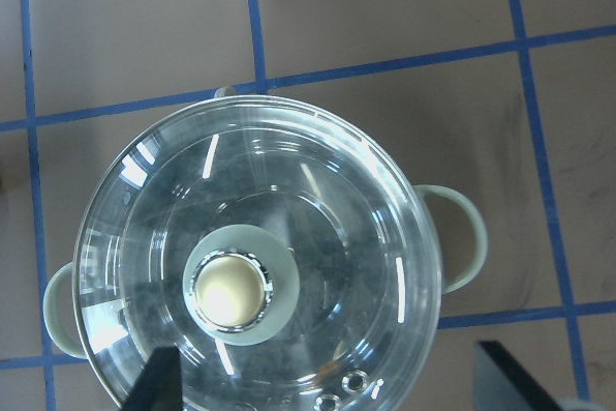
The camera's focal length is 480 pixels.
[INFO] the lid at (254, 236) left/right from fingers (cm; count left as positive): 3.3
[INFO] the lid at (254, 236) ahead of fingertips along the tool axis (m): 0.132
